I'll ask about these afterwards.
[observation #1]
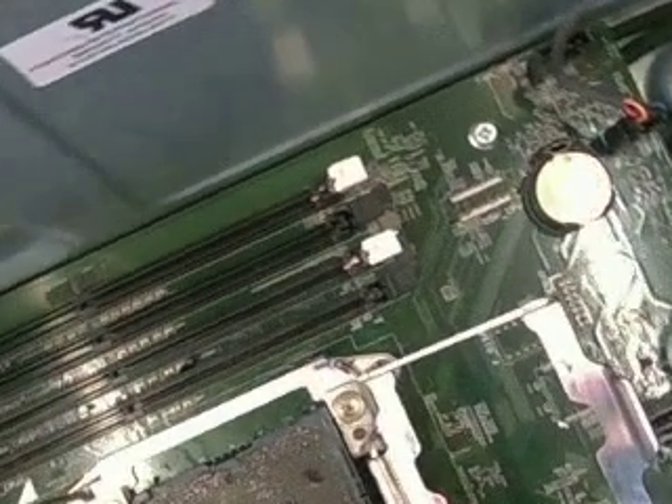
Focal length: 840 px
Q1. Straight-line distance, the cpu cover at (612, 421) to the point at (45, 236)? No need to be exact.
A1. 155 mm.

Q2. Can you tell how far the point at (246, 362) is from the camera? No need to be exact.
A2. 224 mm.

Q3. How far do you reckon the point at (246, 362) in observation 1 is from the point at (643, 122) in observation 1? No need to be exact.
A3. 120 mm.

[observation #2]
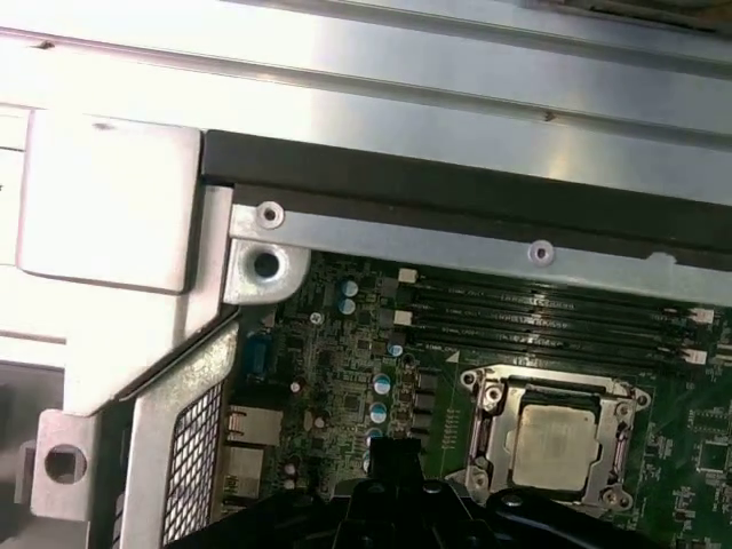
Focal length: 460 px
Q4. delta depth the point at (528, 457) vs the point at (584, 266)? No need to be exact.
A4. 147 mm.

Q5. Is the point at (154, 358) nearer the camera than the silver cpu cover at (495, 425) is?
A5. Yep.

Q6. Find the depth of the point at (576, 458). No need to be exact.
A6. 231 mm.

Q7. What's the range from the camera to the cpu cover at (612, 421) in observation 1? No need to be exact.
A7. 223 mm.

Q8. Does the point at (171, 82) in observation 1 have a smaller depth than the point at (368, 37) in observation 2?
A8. Yep.

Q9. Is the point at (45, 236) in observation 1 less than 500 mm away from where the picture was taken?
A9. Yep.

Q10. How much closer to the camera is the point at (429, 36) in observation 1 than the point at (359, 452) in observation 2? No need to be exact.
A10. 41 mm.

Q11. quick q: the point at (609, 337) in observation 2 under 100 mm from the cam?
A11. Nope.

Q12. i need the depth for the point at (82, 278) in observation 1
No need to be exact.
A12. 228 mm.

